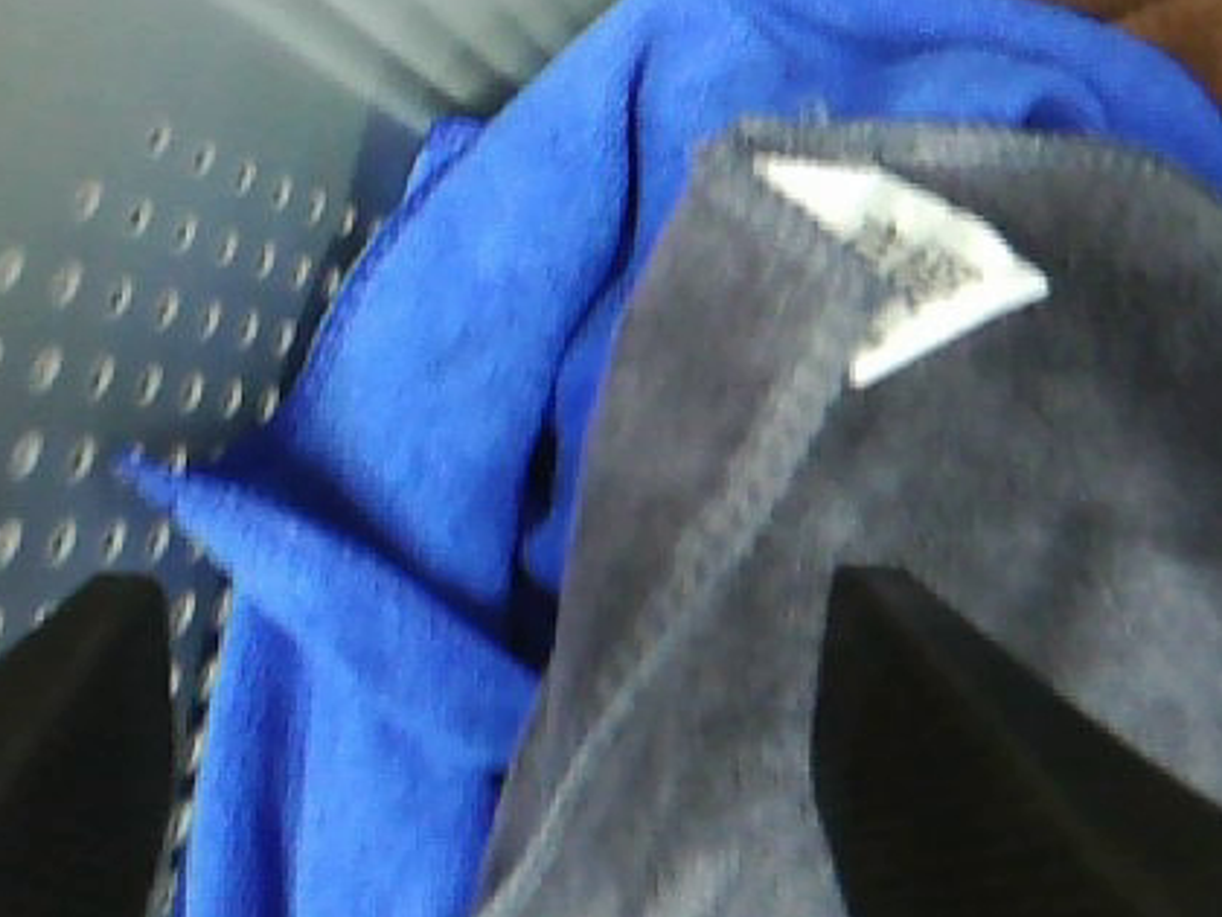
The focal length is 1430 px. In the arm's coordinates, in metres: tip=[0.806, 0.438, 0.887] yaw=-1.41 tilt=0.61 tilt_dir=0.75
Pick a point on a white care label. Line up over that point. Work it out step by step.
White care label: at (944, 260)
Spot straight below the gripper: (615, 631)
Error right in the image ≈ 0.035 m
Error up in the image ≈ 0.042 m
Image right, in the arm's axes = (cos(yaw), sin(yaw)) = (cos(-1.41), sin(-1.41)) = (0.160, -0.987)
Image up, in the arm's axes = (-sin(yaw), cos(yaw)) = (0.987, 0.160)
Move = error right · image right + error up · image up = 0.035 · (0.160, -0.987) + 0.042 · (0.987, 0.160) = (0.047, -0.028) m
New position = tip + move = (0.806, 0.438) + (0.047, -0.028) = (0.853, 0.410) m
Length of the move = √(0.047² + (-0.028)²) = 0.055 m
Lined up to begin with (within 0.02 m)? 0.055 ≥ 0.02, so no
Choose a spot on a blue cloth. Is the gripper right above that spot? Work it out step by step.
Blue cloth: at (382, 534)
Spot straight below the gripper: (615, 631)
Error right in the image ≈ -0.040 m
Error up in the image ≈ 0.009 m
Image right, in the arm's axes = (cos(yaw), sin(yaw)) = (cos(-1.41), sin(-1.41)) = (0.160, -0.987)
Image up, in the arm's axes = (-sin(yaw), cos(yaw)) = (0.987, 0.160)
Move = error right · image right + error up · image up = -0.040 · (0.160, -0.987) + 0.009 · (0.987, 0.160) = (0.002, 0.041) m
New position = tip + move = (0.806, 0.438) + (0.002, 0.041) = (0.808, 0.479) m
Length of the move = √(0.002² + 0.041²) = 0.041 m
Lined up (within 0.02 m)? 0.041 ≥ 0.02, so no
